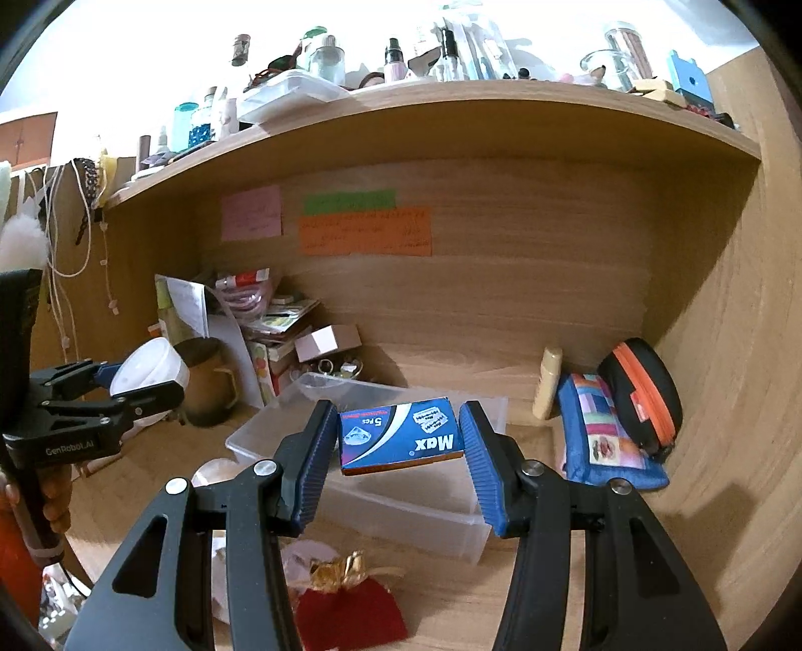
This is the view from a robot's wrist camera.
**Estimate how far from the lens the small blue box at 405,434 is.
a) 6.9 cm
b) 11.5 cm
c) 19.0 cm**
b)

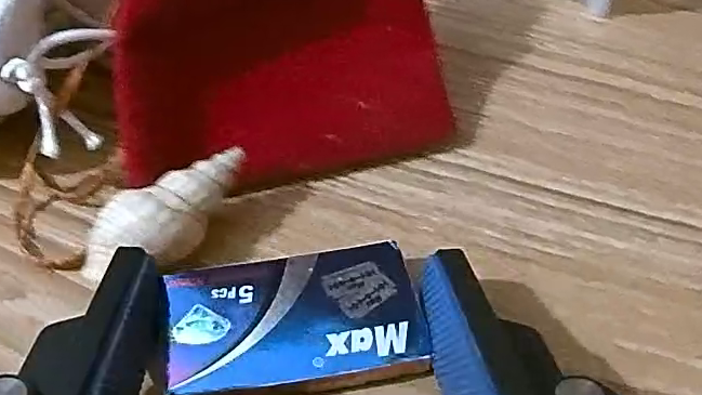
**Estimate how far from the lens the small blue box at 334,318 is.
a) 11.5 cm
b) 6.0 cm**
a)

